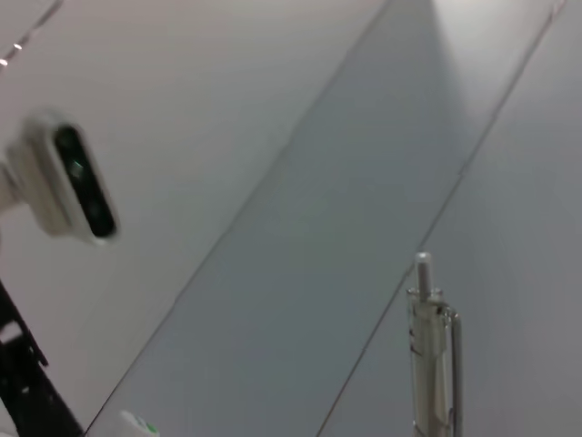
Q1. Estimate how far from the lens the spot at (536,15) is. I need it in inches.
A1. 29.6in

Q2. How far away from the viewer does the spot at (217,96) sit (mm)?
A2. 879mm

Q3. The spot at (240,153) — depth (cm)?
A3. 91.5cm

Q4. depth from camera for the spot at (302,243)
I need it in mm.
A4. 781mm

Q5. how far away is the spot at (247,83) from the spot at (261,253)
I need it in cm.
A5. 28.8cm

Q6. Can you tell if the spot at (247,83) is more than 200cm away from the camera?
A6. Nope

